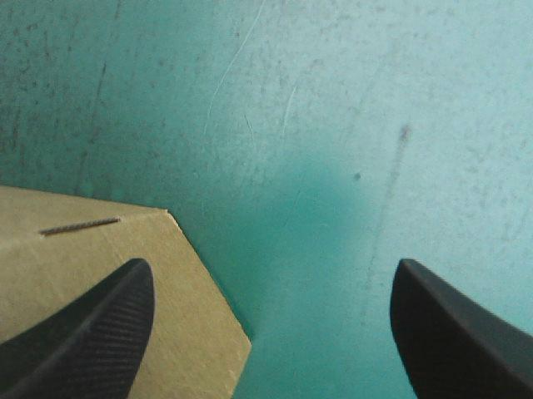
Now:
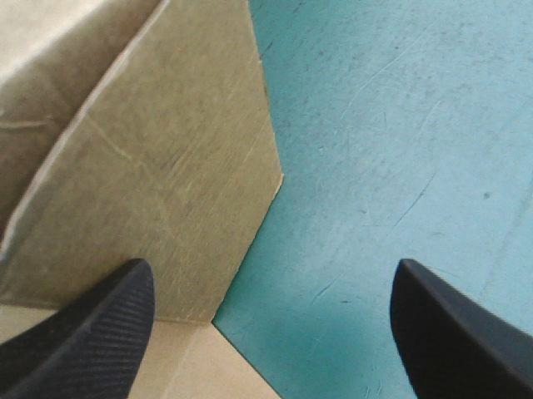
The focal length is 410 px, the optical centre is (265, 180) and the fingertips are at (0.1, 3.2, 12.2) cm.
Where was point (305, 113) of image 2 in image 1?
[167, 138]
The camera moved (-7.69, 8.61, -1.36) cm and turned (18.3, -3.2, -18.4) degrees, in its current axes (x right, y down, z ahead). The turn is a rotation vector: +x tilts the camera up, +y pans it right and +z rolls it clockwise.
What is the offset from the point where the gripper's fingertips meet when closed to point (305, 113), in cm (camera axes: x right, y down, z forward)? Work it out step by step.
Same point in image 1: (167, 138)
Lens distortion: small
Corrected for the turn = (167, 138) rotated by (-18.3, 3.2, 18.4) degrees = (187, 243)
Shift in y = 243 − 113 = 130 px
Pixels from centre = 243 − 180 = 63 px
Depth = (focal length × move down − pixels from centre × move ahead) / shift = (410 × 8.61 − 63 × (-1.36)) / 130 = (3530.1 − (-85.68)) / 130 = 3615.78 / 130 = 27.8 cm
Right of the camera = (x − centre x) × depth / focal length = (305 − 265) × 27.8 / 410 = 2.7 cm
Down from the camera = (y − centre y) × depth / focal length = (113 − 180) × 27.8 / 410 = -4.5 cm
Offset = (right, down, depth) − fingertips = (2.7, -4.5, 27.8) − (0.1, 3.2, 12.2) = (2.6, -7.7, 15.6) cm
Between the fingers? no
